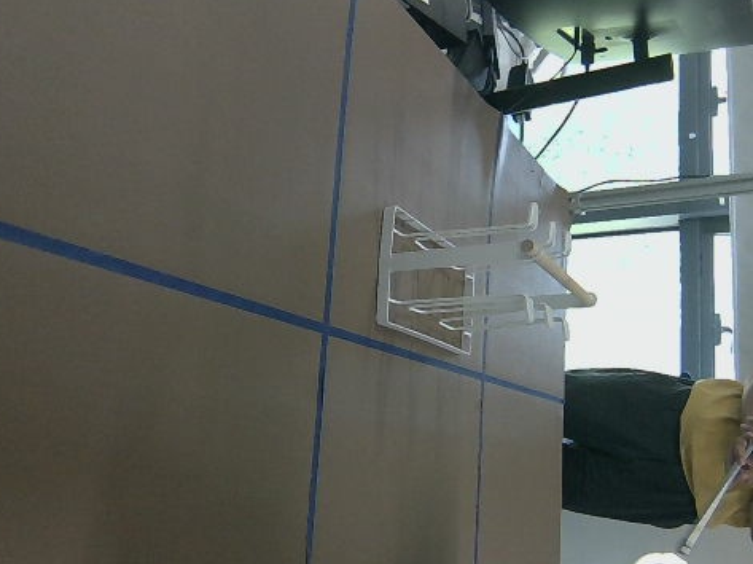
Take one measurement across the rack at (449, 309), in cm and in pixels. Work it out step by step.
Real size ≈ 20.5 cm
Edges: (380, 281), (569, 277)
Size in the image = √((569 − 380)² + (281 − 277)²) = 189 px
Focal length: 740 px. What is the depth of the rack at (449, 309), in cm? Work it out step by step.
Distance = focal length × real size / size in the image = 740 × 20.5 / 189 = 80.3 cm
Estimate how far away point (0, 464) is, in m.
0.42
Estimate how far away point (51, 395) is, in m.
0.45
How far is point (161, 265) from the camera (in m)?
0.53
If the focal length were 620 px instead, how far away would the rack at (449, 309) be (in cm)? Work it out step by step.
Distance = focal length × real size / size in the image = 620 × 20.5 / 189 = 67.2 cm
